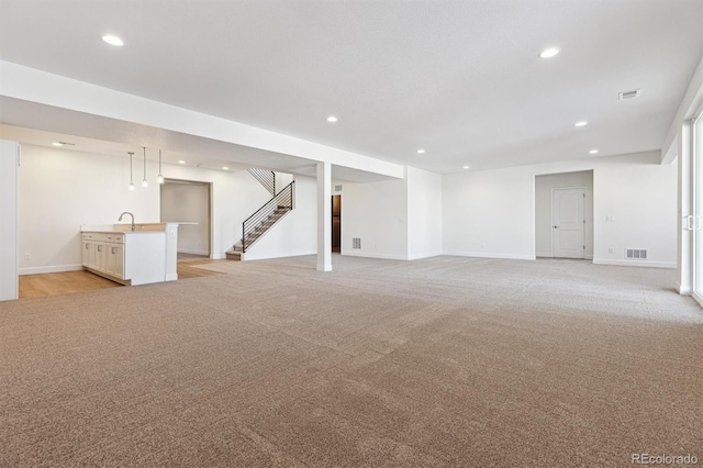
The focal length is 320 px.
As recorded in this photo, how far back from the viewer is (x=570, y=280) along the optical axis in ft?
20.1

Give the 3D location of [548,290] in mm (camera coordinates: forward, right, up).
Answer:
(5180, 3146, -903)

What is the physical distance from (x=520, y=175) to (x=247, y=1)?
959cm

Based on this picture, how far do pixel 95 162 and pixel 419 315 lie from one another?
9064 mm

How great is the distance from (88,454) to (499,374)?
2.39 metres

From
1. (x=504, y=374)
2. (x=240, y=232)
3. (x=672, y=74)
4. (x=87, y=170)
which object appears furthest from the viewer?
(x=240, y=232)

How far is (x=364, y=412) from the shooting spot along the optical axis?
1.83m

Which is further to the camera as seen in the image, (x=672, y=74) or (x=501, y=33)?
(x=672, y=74)

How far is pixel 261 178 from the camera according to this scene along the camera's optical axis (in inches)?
482

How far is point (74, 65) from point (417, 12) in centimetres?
391

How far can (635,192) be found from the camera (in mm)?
8398

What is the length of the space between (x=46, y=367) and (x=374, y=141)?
6.28 m

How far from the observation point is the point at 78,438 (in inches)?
62.9

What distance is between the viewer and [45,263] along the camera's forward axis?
7.64m

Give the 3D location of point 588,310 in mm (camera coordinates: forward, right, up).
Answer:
(3969, 2894, -933)

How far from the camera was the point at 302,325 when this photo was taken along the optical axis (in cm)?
341

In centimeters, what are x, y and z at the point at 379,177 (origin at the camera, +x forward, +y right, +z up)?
(991, 86, 173)

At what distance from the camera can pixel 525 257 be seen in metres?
9.95

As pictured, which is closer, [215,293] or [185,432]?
[185,432]

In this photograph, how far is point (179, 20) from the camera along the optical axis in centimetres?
294

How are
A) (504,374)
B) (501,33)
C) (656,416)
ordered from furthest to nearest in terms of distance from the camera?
(501,33) → (504,374) → (656,416)

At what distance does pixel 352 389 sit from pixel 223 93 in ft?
14.0

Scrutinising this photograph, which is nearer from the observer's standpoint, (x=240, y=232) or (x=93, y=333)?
(x=93, y=333)
